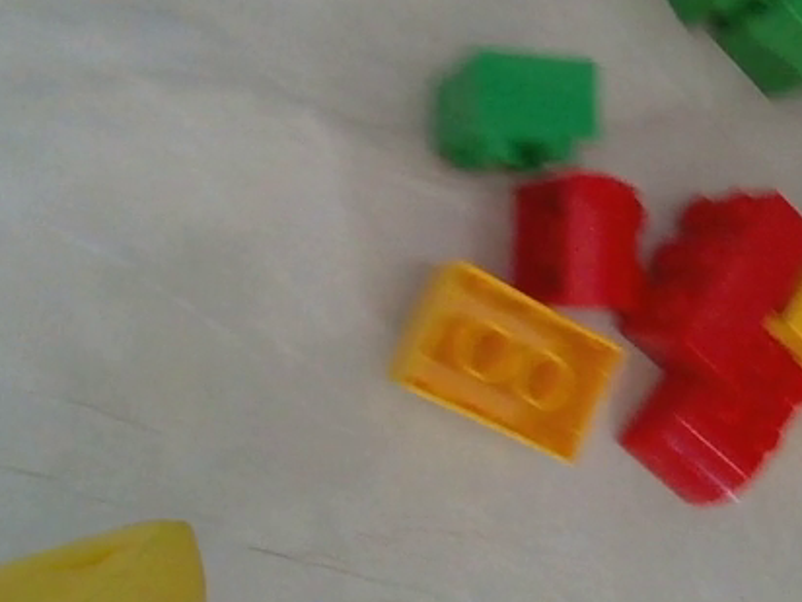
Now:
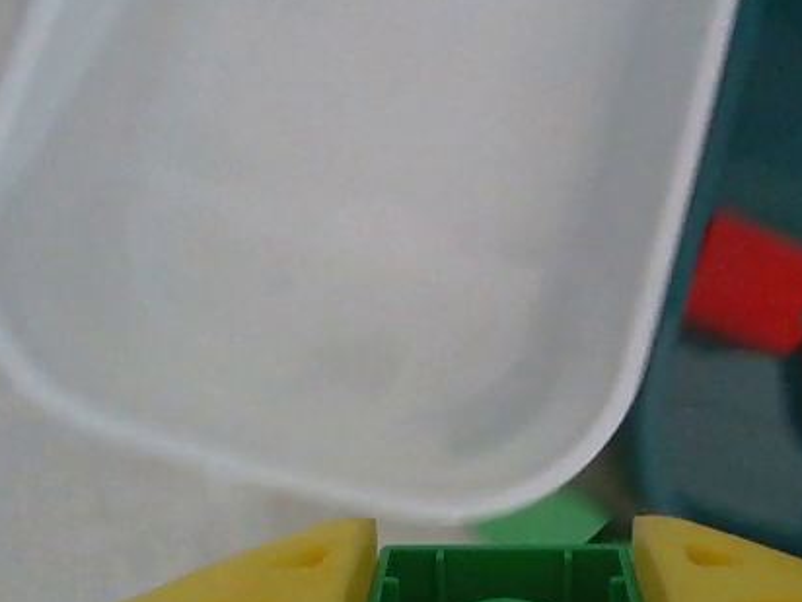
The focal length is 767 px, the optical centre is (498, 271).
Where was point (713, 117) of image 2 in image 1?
out of view
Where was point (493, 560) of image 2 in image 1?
moved
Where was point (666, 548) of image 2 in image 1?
on the gripper
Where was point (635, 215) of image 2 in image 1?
out of view
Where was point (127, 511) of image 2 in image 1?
out of view
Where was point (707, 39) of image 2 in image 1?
out of view
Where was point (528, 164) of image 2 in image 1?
out of view
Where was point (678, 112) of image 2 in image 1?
out of view
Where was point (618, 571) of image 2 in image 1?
on the gripper
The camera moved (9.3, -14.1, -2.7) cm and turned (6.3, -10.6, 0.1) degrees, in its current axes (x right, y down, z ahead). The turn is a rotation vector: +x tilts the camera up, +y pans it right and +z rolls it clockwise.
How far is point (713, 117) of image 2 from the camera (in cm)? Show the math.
In image 1: out of view, so can't triangulate
Depth ≈ 20.4 cm
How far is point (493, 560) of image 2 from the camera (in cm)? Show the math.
In image 1: it moved, so can't triangulate
Depth ≈ 9.1 cm
